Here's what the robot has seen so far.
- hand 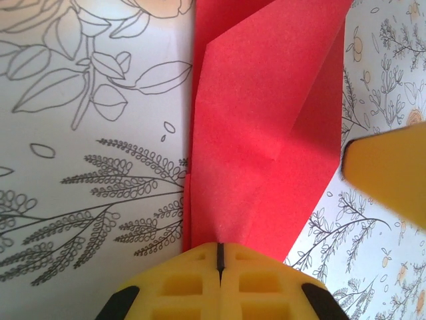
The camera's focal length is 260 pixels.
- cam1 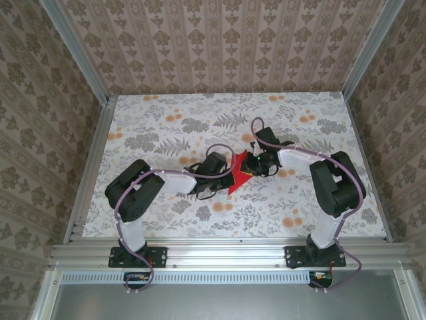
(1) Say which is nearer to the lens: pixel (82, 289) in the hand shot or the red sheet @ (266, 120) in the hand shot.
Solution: Pixel (82, 289) in the hand shot
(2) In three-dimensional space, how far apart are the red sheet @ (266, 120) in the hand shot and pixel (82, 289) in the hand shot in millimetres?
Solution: 83 millimetres
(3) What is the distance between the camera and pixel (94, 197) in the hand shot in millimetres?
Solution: 71 millimetres
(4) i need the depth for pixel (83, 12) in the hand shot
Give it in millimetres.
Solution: 66 millimetres
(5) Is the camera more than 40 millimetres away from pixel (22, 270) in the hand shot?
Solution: Yes
